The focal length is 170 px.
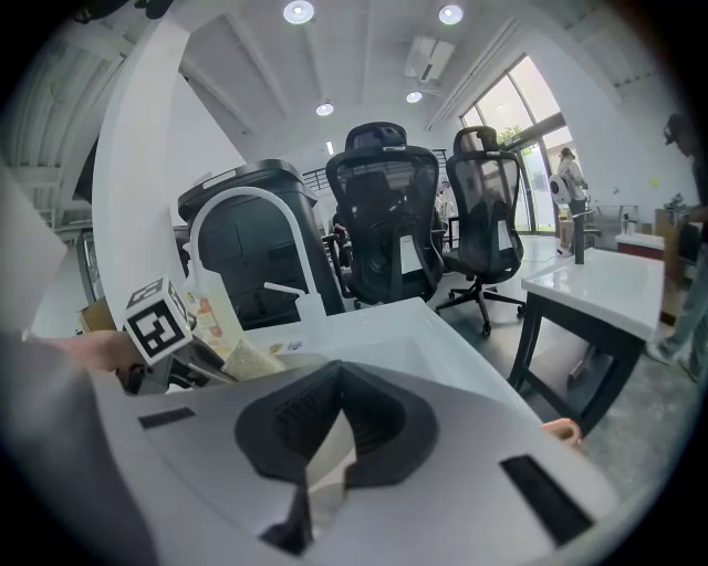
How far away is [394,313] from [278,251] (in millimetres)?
425

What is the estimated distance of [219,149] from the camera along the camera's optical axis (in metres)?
1.565

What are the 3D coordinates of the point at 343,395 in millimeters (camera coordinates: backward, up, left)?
(-99, -75, 3)

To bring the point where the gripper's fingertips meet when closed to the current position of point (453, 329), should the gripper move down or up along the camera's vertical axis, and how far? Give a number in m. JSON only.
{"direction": "down", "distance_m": 0.030}

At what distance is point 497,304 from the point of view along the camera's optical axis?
100.2cm

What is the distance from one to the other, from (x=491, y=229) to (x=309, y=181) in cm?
493.1

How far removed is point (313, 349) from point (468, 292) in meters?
1.182

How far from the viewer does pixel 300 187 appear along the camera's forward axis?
575mm

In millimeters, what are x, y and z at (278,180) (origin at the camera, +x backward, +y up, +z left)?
(-509, 356, 242)

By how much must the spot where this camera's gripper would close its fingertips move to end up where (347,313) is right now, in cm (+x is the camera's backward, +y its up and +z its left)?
(-31.9, -2.8, -0.8)

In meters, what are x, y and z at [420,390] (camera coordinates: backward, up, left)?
(-0.067, -0.051, -0.034)

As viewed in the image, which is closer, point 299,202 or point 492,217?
point 299,202

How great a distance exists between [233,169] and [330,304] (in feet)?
1.934

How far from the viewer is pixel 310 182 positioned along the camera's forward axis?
4405mm

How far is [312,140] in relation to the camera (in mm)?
3769

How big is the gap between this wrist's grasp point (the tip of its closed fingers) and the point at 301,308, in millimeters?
247

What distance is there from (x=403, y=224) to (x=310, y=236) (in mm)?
380

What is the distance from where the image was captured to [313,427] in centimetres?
7.7

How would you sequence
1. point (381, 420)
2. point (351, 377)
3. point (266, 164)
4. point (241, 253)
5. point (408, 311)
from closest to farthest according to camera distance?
point (381, 420) → point (351, 377) → point (408, 311) → point (266, 164) → point (241, 253)

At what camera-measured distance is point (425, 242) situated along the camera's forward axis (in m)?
0.732

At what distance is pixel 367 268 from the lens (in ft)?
2.427

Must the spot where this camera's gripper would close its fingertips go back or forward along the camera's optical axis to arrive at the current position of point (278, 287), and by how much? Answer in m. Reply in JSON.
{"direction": "forward", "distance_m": 0.214}

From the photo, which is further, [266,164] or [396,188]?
[396,188]

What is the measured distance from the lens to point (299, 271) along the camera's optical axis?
57.4 cm

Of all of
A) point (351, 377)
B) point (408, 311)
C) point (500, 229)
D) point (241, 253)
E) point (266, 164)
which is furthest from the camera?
point (500, 229)

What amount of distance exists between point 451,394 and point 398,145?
753 millimetres
